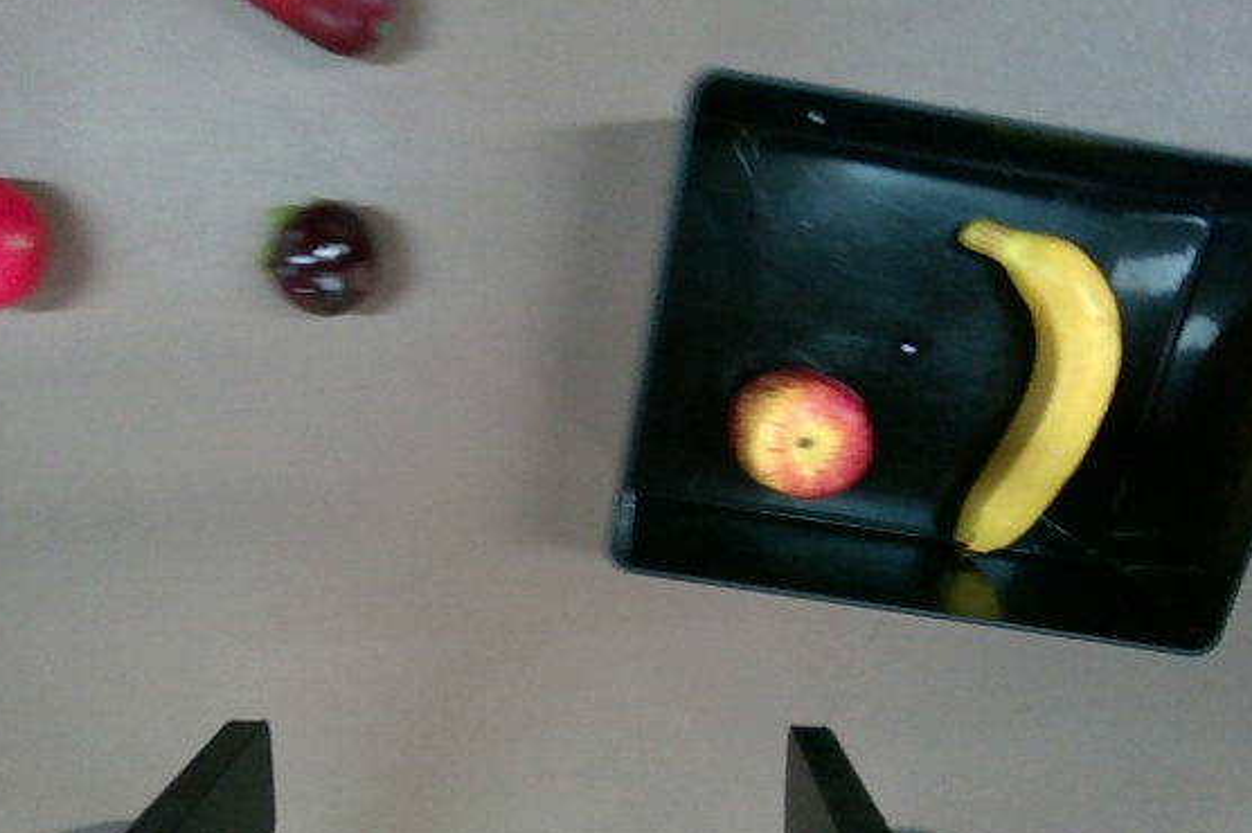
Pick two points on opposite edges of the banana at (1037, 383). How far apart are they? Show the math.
True size ≈ 16.1 cm
Endpoints: (1037, 519), (1039, 233)
Apparent size = √((1039 − 1037)² + (519 − 233)²) = 286 px
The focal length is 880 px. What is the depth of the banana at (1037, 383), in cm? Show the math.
Depth = focal length × true size ÷ apparent size = 880 × 16.1 ÷ 286 = 49.5 cm
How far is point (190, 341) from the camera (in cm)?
52.0
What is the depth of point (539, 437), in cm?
53.2
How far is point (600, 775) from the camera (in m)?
0.594
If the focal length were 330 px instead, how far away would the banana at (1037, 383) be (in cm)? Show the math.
Depth = focal length × true size ÷ apparent size = 330 × 16.1 ÷ 286 = 18.6 cm
